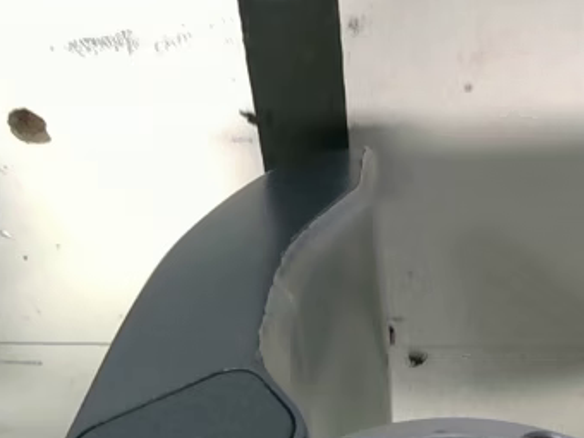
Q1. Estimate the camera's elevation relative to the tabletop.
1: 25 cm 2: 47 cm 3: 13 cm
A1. 3

